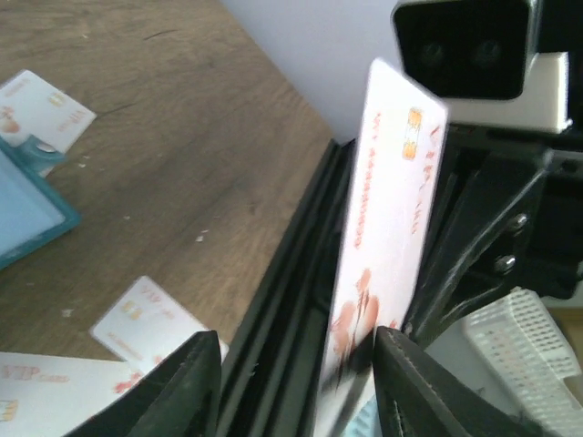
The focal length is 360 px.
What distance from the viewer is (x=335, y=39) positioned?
594mm

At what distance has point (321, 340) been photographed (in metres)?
0.351

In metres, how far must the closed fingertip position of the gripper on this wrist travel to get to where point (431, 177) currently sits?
0.062

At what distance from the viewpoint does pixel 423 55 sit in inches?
5.20

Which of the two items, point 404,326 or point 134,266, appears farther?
point 134,266

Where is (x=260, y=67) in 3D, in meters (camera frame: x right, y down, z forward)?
(-0.053, -0.237, 0.548)

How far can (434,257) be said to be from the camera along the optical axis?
0.120 meters

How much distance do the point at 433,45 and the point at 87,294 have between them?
0.759ft

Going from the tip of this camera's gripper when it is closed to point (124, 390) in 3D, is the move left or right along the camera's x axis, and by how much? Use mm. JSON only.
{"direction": "left", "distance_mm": 103}

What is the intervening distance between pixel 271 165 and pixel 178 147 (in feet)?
0.425

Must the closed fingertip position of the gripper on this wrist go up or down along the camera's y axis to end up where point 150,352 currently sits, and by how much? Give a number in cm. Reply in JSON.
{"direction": "down", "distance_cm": 5.2}

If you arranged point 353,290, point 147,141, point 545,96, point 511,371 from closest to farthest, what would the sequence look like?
point 353,290, point 545,96, point 147,141, point 511,371

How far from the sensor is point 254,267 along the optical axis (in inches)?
13.31

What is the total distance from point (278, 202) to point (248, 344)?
174 mm

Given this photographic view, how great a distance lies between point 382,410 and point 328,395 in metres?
0.016

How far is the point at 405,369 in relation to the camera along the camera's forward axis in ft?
0.238

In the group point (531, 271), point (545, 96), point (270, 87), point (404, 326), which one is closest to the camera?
point (404, 326)

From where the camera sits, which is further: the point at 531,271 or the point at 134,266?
the point at 134,266

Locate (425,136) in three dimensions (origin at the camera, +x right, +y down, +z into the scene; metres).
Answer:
(0.034, -0.023, 0.094)

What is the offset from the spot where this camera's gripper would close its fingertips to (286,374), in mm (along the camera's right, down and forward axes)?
(-8, 95, 206)

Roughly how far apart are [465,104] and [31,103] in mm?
287

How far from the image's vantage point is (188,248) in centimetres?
29.5

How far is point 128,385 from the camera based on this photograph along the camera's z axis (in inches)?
8.45

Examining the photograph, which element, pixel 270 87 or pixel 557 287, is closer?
pixel 557 287

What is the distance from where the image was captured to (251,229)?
1.183 feet

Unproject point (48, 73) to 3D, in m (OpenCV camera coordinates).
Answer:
(-0.194, -0.117, 0.278)

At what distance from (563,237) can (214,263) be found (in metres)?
0.243
